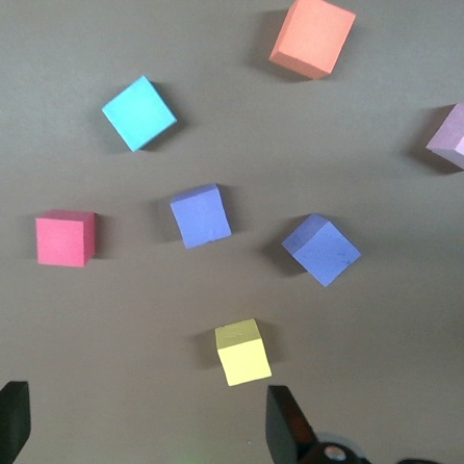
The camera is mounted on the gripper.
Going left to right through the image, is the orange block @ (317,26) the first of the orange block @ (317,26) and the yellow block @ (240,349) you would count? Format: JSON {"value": "no"}
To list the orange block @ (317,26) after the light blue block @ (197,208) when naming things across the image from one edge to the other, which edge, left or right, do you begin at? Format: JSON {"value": "left"}
